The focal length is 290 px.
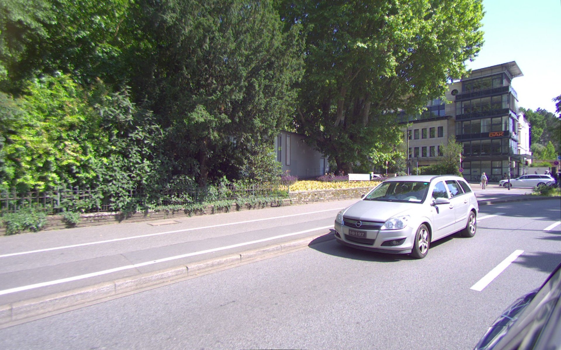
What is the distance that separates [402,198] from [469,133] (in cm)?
5056

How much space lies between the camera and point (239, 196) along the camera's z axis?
1089cm

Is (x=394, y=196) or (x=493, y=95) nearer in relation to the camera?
(x=394, y=196)

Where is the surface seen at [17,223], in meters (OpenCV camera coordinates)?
(-5.82, 1.13, 6.52)

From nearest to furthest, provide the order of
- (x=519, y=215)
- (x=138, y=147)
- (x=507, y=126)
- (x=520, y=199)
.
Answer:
1. (x=138, y=147)
2. (x=519, y=215)
3. (x=520, y=199)
4. (x=507, y=126)

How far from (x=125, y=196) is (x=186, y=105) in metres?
3.24

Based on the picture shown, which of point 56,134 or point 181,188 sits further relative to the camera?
point 181,188

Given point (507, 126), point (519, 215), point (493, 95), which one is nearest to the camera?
point (519, 215)

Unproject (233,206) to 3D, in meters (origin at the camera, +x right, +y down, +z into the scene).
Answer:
(-1.59, 1.22, 10.61)

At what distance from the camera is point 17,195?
22.9ft

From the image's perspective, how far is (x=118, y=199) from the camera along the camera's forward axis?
8069 millimetres

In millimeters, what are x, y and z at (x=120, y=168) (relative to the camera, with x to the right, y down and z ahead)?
(-4457, -79, 8269)

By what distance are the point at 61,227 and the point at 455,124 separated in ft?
189

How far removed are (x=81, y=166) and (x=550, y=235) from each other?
11.8 m

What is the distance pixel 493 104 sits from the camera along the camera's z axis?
4555cm

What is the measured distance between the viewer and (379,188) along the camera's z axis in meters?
6.88

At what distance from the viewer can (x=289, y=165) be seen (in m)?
30.5

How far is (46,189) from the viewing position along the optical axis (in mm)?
7187

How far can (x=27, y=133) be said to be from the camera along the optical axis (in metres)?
7.14

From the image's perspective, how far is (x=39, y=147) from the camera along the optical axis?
22.6 feet

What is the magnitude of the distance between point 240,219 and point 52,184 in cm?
486

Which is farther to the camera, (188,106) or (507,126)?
(507,126)

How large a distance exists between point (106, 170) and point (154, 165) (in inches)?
51.0
